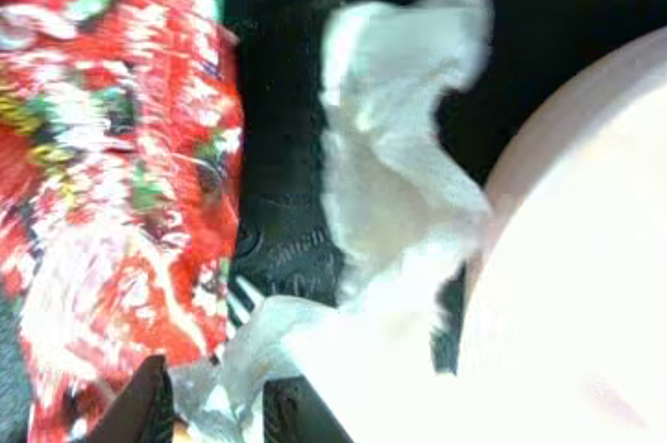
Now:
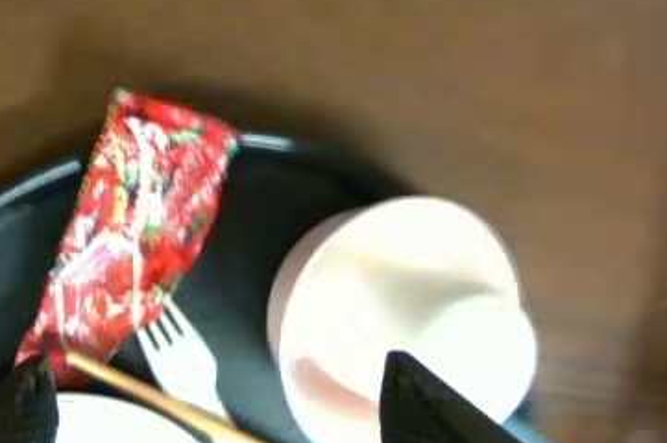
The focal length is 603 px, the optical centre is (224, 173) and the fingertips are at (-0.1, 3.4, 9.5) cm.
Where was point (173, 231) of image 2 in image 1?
[182, 179]
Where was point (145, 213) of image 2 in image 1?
[115, 171]
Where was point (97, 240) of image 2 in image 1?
[56, 247]
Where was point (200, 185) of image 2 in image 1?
[188, 77]
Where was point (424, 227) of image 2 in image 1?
out of view
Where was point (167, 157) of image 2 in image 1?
[91, 55]
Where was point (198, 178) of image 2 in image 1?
[177, 66]
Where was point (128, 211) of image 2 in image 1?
[83, 180]
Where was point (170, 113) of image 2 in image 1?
out of view
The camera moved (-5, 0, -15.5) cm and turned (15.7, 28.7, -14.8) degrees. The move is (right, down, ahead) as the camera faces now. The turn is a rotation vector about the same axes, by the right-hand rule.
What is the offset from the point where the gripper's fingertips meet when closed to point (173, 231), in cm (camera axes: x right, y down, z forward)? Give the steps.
Same point in image 1: (182, 179)
Lens distortion: small
Without the rotation = (182, 179) rotated by (-15.7, -28.7, 14.8) degrees = (-196, 308)
Parallax in x = -196 − 173 = -369 px
Pixels from centre = -196 − 224 = -420 px
Depth = (focal length × move right − pixels from centre × move ahead) ÷ parallax = (603 × (-5) − (-420) × (-15.5)) ÷ (-369) = (-3015 − 6510) ÷ (-369) = -9525 ÷ (-369) = 25.8 cm
Right of the camera = (x − centre x) × depth ÷ focal length = (173 − 224) × 25.8 ÷ 603 = -2.2 cm
Down from the camera = (y − centre y) × depth ÷ focal length = (231 − 173) × 25.8 ÷ 603 = 2.5 cm
Offset = (right, down, depth) − fingertips = (-2.2, 2.5, 25.8) − (-0.1, 3.4, 9.5) = (-2.1, -0.9, 16.3) cm
If I closed now, would that point be between the fingertips? no
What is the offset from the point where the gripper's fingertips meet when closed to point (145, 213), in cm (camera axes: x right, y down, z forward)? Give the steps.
Same point in image 1: (115, 171)
Lens distortion: small
Without the rotation = (115, 171) rotated by (-15.7, -28.7, 14.8) degrees = (-293, 279)
Parallax in x = -293 − 145 = -438 px
Pixels from centre = -293 − 224 = -517 px
Depth = (focal length × move right − pixels from centre × move ahead) ÷ parallax = (603 × (-5) − (-517) × (-15.5)) ÷ (-438) = (-3015 − 8013.5) ÷ (-438) = -11028.5 ÷ (-438) = 25.2 cm
Right of the camera = (x − centre x) × depth ÷ focal length = (145 − 224) × 25.2 ÷ 603 = -3.3 cm
Down from the camera = (y − centre y) × depth ÷ focal length = (213 − 173) × 25.2 ÷ 603 = 1.7 cm
Offset = (right, down, depth) − fingertips = (-3.3, 1.7, 25.2) − (-0.1, 3.4, 9.5) = (-3.2, -1.7, 15.7) cm
If I closed now, would that point be between the fingertips? no
